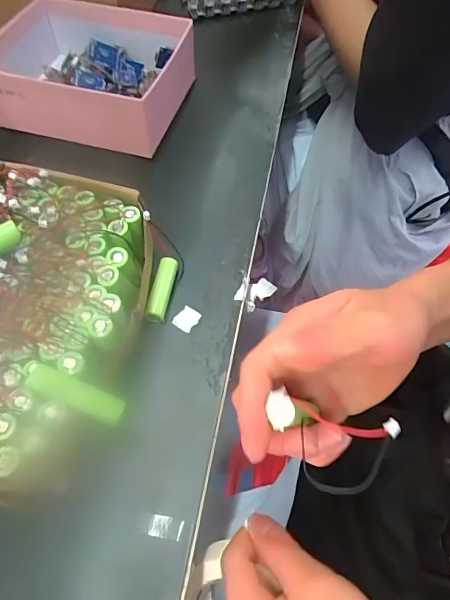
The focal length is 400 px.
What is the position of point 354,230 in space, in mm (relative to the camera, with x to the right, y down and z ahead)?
(198, -106, 615)

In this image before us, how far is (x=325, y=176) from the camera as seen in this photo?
0.597m

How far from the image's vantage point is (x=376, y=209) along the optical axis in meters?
0.586

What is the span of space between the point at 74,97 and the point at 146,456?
0.286 m

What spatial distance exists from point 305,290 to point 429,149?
0.292 metres

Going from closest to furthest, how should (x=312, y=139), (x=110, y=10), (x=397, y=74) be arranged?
(x=110, y=10) < (x=397, y=74) < (x=312, y=139)

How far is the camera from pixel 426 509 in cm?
29.5

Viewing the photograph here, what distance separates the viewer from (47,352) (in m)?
0.221

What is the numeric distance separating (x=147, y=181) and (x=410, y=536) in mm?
499

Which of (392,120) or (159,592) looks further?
(392,120)

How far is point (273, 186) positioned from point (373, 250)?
7.43 inches

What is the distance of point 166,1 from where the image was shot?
19.74 inches

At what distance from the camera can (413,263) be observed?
0.664m

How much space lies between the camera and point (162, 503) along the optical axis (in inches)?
9.06

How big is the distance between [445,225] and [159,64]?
537mm

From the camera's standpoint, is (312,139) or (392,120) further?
(312,139)

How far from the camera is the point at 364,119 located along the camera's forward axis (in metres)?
0.501

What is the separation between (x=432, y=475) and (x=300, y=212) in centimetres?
41.6

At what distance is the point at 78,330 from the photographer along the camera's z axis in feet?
0.738

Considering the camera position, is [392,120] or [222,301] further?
[392,120]

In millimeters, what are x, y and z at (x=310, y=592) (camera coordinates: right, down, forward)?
(43, 148, 202)

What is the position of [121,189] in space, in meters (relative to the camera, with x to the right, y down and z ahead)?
(-0.073, -0.078, 0.280)

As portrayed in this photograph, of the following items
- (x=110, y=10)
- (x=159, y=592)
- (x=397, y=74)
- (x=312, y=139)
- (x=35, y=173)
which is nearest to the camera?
(x=159, y=592)
